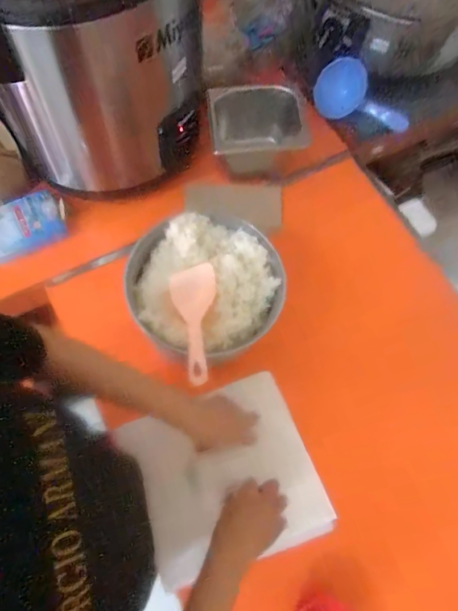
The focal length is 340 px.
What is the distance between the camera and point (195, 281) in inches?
20.69

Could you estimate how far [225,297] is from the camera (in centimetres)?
52.0

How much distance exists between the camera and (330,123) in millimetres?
879

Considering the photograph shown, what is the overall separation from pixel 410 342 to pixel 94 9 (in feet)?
2.496

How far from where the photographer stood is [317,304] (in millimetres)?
822

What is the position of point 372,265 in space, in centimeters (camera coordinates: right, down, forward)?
(28.9, -6.6, 79.0)

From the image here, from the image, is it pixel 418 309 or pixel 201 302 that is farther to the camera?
pixel 418 309

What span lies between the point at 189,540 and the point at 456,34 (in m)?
1.024

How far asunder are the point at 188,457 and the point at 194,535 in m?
0.124

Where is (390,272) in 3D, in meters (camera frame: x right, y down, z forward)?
(0.323, -0.052, 0.787)

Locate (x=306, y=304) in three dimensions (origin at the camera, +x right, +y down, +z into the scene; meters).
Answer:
(0.166, 0.011, 0.822)

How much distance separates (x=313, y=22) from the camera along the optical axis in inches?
32.70

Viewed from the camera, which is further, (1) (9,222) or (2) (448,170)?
(2) (448,170)

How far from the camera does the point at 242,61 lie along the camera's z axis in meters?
0.853

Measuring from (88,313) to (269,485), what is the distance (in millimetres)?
466

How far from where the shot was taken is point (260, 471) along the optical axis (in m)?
0.529

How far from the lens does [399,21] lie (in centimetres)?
78.7

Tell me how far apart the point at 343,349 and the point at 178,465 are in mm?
467

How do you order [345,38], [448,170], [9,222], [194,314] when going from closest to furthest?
[194,314] < [9,222] < [345,38] < [448,170]

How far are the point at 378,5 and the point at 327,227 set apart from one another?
0.380 m

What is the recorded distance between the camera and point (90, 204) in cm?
70.6

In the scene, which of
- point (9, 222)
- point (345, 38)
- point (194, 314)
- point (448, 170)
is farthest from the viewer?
point (448, 170)
